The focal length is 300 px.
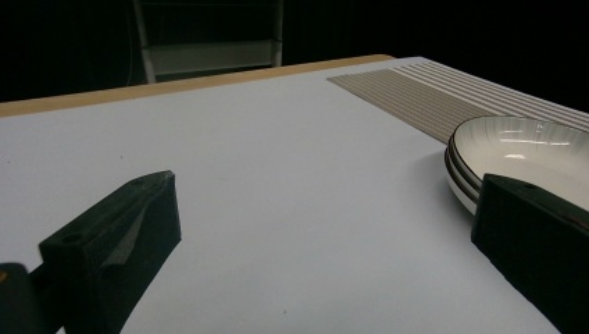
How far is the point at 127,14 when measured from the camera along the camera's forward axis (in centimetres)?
132.7

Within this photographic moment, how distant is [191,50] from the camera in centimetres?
156.0

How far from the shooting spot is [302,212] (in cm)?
24.6

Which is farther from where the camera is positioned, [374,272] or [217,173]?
[217,173]

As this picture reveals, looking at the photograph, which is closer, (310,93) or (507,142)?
(507,142)

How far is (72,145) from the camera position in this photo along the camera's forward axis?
29.8cm

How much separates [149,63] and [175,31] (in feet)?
0.672

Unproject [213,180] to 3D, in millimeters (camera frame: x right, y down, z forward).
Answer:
(-73, 11, 270)

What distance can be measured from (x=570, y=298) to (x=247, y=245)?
17.8 cm

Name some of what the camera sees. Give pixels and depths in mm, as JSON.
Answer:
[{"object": "plate", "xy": [527, 142], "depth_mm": 312}]

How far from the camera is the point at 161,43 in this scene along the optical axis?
4.845ft

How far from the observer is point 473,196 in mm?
223

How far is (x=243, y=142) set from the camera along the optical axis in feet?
1.070

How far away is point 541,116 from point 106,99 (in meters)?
0.621

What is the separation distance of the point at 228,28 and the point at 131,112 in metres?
1.404

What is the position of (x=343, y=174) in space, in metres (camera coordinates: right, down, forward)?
(0.048, 0.007, 0.294)

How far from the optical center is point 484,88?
0.530 meters

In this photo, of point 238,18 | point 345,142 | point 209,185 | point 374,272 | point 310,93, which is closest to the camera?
point 374,272
